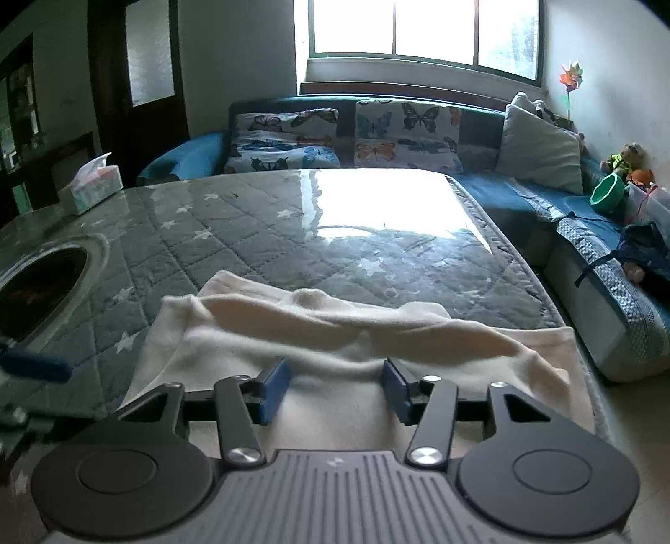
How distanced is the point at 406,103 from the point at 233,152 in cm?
100.1

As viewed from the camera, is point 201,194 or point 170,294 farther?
point 201,194

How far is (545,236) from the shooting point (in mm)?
1241

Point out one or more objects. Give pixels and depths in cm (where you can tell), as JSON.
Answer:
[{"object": "blue corner sofa", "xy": [494, 193], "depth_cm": 133.0}, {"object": "cream garment", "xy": [335, 334], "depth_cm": 16.4}, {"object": "dark wooden door", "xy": [138, 79], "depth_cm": 173.0}, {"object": "glass-topped worktop", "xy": [292, 234]}, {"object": "wide window", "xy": [423, 31]}, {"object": "plain grey pillow", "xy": [537, 149], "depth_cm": 146.9}]

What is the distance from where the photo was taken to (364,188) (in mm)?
428

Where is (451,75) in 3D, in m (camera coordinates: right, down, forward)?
(0.933, -1.730, 1.942)

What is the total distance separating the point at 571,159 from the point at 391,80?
4.791 feet

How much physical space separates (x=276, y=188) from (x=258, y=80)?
1.661 metres

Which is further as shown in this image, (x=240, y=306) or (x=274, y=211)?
(x=274, y=211)

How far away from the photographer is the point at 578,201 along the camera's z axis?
129.6cm

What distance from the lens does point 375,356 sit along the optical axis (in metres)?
0.158

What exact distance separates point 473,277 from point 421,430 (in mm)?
227

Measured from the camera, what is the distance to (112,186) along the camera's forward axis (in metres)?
0.488

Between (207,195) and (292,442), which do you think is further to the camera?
(207,195)

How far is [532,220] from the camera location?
1.222 meters

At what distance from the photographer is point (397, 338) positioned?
0.160 meters

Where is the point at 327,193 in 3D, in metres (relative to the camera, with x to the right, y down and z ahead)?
(-0.011, -0.135, 0.416)

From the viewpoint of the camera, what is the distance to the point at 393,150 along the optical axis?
1.547 meters
